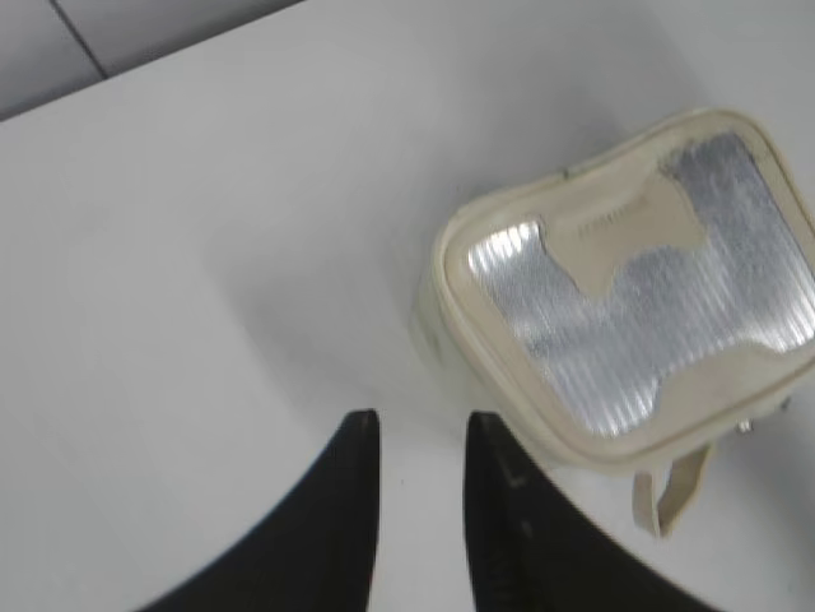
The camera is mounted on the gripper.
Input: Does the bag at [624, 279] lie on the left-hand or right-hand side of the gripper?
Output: Right, as far as I can tell.
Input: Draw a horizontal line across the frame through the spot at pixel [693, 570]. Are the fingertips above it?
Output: Yes.
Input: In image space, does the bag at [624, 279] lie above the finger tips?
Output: Yes.
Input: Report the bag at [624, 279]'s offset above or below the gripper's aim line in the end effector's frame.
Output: Go 0.027 m down.
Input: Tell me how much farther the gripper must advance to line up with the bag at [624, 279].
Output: About 0.167 m, forward only.
